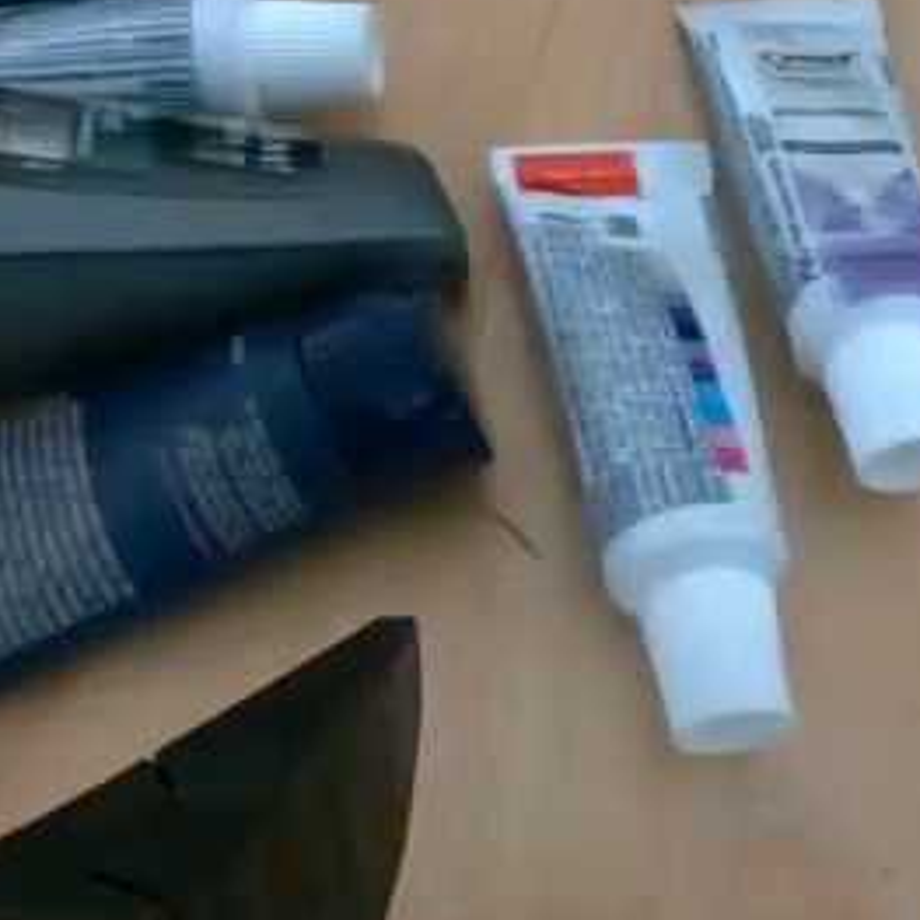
If the white printed tube at pixel 606,201 is nudged a bit to the left in the camera view, does the horizontal gap between it and the dark blue tube at pixel 15,533 shrink?
Answer:
yes
Swinging the camera left or right would put the dark blue tube at pixel 15,533 farther from the centre of view. Which is it?
Answer:
right
If the centre marker had to be moved to sit on the white printed tube at pixel 606,201, should the marker go right or left?
Answer:
right
Starting a slow upward pan at the bottom of the picture, which would a viewer see before the other: the white printed tube at pixel 606,201 or the dark blue tube at pixel 15,533?
Answer:
the dark blue tube
If rows were numbered upward starting from the bottom edge, which of the white printed tube at pixel 606,201 or the dark blue tube at pixel 15,533 would be in a lower-numbered row?
Answer:
the dark blue tube
